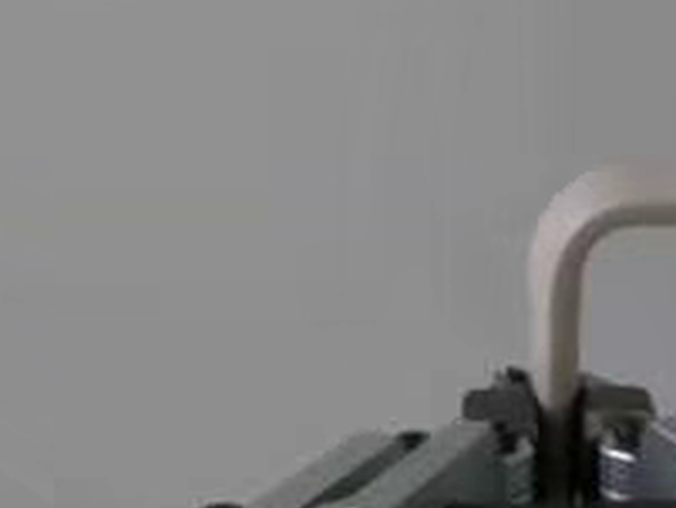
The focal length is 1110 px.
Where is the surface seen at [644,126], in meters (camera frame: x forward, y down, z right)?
(0.568, -0.067, 0.163)

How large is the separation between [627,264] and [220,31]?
25.8cm

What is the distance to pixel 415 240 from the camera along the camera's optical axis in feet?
2.07

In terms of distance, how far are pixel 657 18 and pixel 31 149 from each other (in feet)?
1.20

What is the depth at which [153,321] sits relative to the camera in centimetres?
69.6

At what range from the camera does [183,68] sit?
0.62 m

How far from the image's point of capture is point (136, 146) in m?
0.65

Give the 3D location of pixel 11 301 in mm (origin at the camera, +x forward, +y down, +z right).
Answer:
(712, 26, -194)

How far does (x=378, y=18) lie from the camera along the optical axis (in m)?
0.58

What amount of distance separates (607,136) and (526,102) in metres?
0.05

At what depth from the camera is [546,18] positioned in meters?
0.56

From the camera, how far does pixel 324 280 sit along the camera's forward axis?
0.66m

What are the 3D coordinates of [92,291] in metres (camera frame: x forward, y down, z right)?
(0.697, 0.020, -0.144)

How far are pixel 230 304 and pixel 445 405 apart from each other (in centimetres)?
14.1

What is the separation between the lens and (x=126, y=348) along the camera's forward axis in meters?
0.71

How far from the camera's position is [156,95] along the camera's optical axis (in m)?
0.63
